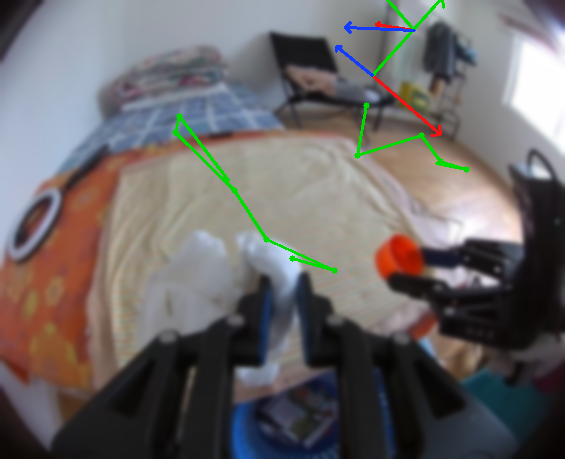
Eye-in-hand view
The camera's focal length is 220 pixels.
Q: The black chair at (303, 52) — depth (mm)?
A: 1348 millimeters
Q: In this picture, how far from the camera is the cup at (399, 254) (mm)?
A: 185 millimeters
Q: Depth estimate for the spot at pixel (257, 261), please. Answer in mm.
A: 110 millimeters
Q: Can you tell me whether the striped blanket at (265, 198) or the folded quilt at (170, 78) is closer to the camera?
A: the striped blanket
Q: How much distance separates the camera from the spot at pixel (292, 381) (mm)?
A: 201 millimeters
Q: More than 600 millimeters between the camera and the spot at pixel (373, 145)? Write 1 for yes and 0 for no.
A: 1
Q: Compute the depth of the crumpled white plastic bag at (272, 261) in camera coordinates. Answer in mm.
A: 108 millimeters
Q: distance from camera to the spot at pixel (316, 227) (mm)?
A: 359 millimeters
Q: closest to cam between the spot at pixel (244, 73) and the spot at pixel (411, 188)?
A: the spot at pixel (411, 188)
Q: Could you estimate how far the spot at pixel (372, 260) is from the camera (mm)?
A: 322 millimeters
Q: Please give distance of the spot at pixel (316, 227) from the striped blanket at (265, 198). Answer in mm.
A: 108 millimeters
